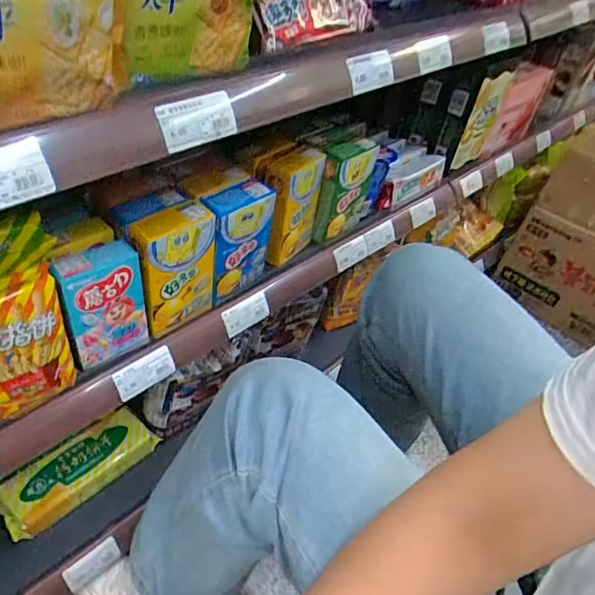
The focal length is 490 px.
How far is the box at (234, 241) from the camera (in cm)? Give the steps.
Edge pixels: (232, 185), (245, 289)
Real size: about 13.6 cm
Size in the image = sqrt((245 - 232)^2 + (289 - 185)^2) = 105 px
Depth = focal length * real size / size in the image = 490 * 13.6 / 105 = 63.5 cm
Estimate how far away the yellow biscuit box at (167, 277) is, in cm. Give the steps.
Edge pixels: (173, 206), (173, 330)
Real size: about 14.9 cm
Size in the image = 330 - 206 = 124 px
Depth = focal length * real size / size in the image = 490 * 14.9 / 124 = 58.9 cm
